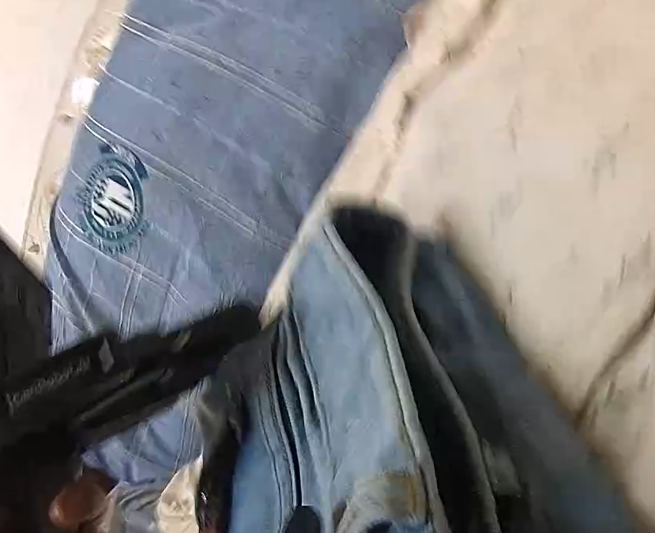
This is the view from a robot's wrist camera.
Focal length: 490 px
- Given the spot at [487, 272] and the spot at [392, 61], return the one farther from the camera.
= spot at [392, 61]
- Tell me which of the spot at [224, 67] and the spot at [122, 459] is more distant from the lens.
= spot at [122, 459]
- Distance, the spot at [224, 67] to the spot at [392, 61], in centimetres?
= 19.0
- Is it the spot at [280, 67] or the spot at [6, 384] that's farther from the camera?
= spot at [280, 67]
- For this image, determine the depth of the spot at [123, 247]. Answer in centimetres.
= 64.1
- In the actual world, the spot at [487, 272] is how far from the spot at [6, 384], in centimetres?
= 20.1
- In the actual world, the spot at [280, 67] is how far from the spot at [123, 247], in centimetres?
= 32.2
